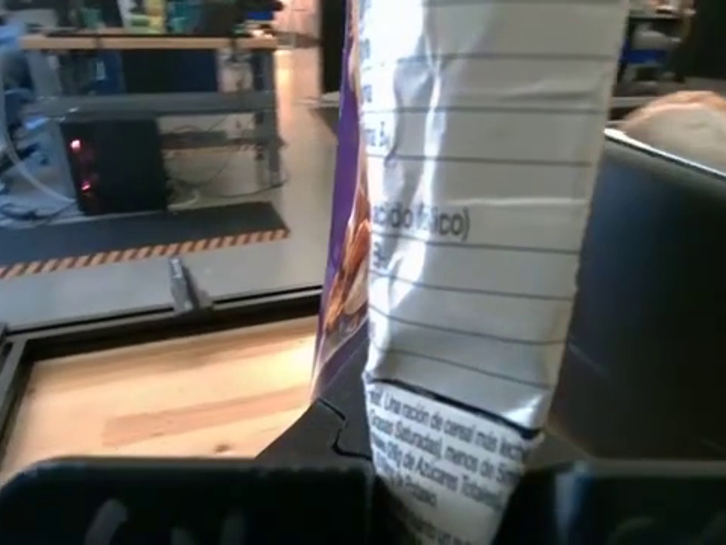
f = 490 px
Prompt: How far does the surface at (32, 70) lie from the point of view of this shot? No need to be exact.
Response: It's 257 centimetres away.

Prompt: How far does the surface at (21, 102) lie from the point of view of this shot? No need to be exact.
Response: It's 280 centimetres away.

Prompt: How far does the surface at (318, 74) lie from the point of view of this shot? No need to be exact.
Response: It's 466 centimetres away.

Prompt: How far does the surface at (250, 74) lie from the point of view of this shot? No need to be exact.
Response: It's 297 centimetres away.

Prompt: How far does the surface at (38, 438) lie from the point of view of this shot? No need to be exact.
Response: It's 28 centimetres away.

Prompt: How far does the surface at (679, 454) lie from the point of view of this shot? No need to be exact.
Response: It's 22 centimetres away.

